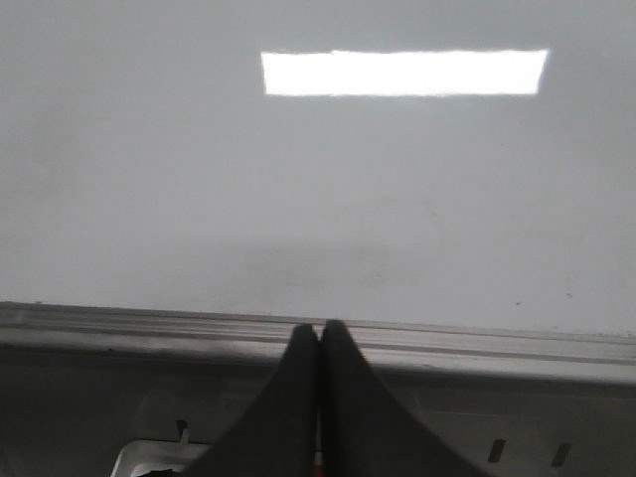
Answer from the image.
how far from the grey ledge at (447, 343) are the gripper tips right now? The Euclidean distance from the gripper fingertips to the grey ledge at (447, 343) is 0.101 metres.
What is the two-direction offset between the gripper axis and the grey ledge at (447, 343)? Aligning the claw with the grey ledge at (447, 343) in the gripper's frame takes 0.053 metres right and 0.045 metres down.
